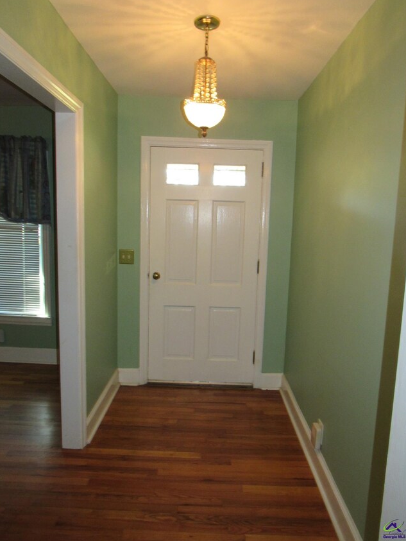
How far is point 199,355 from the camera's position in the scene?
10.5 ft

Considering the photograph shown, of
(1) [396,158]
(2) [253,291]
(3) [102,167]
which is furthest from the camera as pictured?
(2) [253,291]

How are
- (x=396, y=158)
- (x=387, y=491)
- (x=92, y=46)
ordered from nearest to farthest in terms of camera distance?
(x=387, y=491) → (x=396, y=158) → (x=92, y=46)

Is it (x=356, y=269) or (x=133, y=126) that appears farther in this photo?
(x=133, y=126)

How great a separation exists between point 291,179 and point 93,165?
158 cm

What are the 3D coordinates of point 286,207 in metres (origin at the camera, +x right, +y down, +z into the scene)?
(0.70, -0.53, 3.02)

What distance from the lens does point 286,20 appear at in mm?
1744

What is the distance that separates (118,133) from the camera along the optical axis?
2.95 m

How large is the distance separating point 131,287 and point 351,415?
200 cm

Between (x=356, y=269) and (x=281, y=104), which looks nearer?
(x=356, y=269)

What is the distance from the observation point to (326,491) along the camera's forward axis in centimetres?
194

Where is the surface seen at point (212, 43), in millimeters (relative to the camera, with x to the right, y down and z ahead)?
(53, -1252, 1988)

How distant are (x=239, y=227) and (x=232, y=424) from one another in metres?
1.55

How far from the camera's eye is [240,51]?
207 centimetres

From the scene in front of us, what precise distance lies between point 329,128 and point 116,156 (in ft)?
5.49

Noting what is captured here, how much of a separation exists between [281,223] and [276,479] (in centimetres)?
188

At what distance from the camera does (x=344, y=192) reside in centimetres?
186

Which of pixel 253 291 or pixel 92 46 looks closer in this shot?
pixel 92 46

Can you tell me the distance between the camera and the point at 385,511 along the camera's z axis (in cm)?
96

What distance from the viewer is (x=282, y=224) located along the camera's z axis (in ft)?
9.95

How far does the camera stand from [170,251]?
10.1 ft

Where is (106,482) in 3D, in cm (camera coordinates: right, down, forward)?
(-55, 120, 204)

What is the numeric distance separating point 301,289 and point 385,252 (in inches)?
51.0
